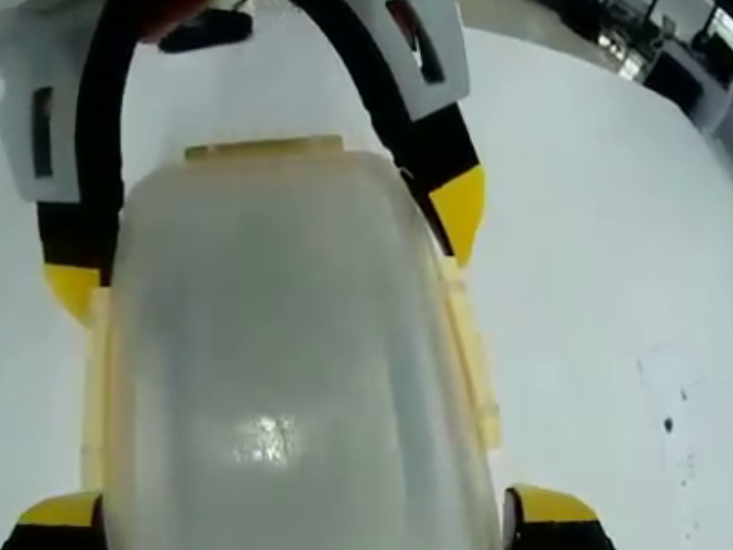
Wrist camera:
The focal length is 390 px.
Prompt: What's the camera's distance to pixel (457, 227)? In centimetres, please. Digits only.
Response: 13

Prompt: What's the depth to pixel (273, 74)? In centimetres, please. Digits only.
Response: 30

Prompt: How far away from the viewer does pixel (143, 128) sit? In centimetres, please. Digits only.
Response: 24

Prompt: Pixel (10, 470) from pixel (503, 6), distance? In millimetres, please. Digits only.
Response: 4259

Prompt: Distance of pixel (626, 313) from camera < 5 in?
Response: no

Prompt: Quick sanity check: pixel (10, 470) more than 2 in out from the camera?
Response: yes

